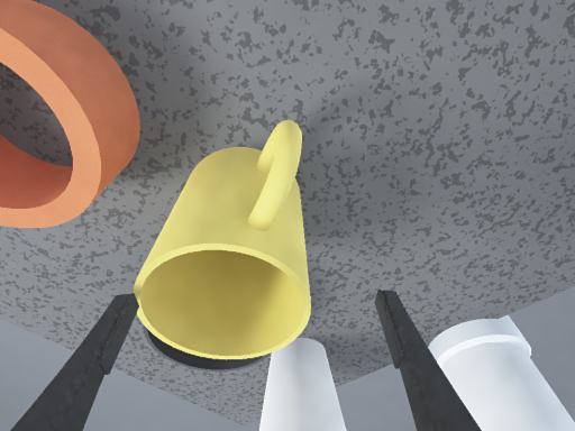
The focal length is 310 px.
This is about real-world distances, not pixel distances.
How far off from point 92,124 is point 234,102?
0.235 feet

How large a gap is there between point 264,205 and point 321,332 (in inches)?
8.54

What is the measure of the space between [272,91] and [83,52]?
0.090 metres

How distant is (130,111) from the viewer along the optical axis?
0.549 feet

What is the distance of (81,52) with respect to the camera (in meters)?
0.140

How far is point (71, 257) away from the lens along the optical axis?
0.238m

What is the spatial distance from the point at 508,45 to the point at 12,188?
27.2cm

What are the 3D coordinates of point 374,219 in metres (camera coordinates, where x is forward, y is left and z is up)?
(0.222, -0.062, -0.003)

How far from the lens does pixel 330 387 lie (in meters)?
0.268

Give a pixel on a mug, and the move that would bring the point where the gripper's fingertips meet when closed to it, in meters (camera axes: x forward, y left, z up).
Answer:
(227, 283), offset (0.067, 0.025, -0.009)

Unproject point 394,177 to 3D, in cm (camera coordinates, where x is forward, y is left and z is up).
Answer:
(20.3, -7.0, 2.5)

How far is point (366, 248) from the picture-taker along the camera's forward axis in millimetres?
238

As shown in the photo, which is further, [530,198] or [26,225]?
[530,198]

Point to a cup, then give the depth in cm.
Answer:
(301,391), 25.3 cm

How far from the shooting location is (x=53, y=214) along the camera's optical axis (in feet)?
0.518

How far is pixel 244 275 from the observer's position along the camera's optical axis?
20.2 cm

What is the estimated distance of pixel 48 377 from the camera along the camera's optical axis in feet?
5.126

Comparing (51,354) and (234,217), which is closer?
(234,217)
